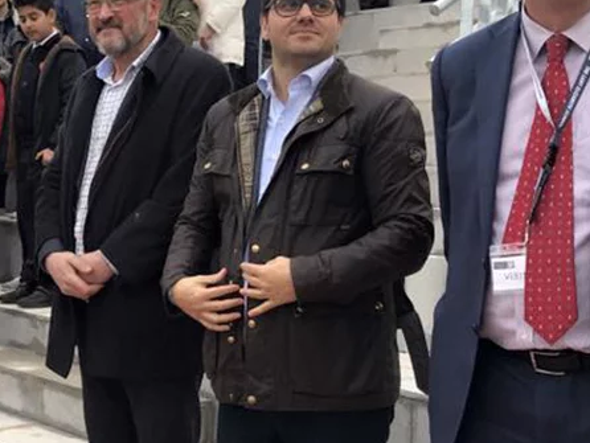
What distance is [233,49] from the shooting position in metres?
5.83

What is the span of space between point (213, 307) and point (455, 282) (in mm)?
642

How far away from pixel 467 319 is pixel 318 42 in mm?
807

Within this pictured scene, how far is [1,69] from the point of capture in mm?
6030

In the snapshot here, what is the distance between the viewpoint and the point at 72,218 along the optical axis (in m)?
2.91

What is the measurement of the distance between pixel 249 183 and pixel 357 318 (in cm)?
39

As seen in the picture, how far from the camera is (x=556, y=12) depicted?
176 centimetres

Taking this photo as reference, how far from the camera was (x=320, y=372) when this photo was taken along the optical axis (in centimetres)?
222

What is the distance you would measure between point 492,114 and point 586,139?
0.16 metres

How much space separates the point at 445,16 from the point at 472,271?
4.87 meters

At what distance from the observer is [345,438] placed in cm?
226

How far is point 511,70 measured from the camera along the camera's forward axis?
5.99 ft

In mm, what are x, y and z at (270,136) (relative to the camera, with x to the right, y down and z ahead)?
(-58, -191, 2415)

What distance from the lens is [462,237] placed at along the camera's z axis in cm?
185

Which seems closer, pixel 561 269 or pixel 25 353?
pixel 561 269

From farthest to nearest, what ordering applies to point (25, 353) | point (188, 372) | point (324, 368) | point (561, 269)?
point (25, 353)
point (188, 372)
point (324, 368)
point (561, 269)

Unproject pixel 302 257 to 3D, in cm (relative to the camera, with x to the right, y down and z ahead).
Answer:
(1, 7, 220)

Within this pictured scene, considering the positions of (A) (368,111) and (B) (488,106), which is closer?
(B) (488,106)

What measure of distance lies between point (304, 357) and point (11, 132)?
12.3 feet

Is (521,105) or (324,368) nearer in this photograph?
(521,105)

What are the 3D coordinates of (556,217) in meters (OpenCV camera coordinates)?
(0.41, 0.00, 1.74)

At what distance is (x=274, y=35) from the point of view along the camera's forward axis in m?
2.37

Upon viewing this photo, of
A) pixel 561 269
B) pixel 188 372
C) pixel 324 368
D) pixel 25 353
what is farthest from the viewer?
pixel 25 353
